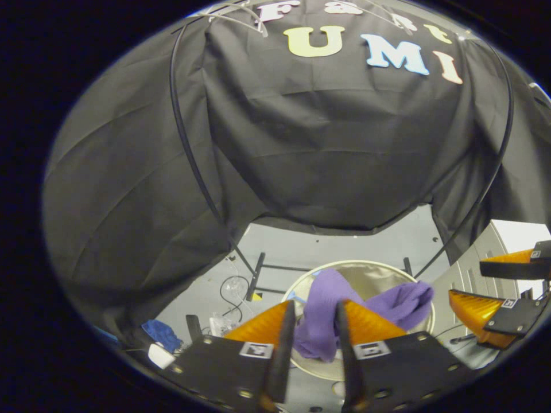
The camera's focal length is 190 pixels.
Comparing how far the point at [172, 267] and the point at [160, 201] are from the camera, the farther is the point at [172, 267].
Looking through the camera, the point at [228, 138] is about 38.9in away.
The point at [172, 267] lies at a distance from the point at [416, 190] of about 64.9in.
From the lens, the point at [441, 132] is about 21.6in away.
The picture puts the point at [317, 202] at a depth of 42.7in.
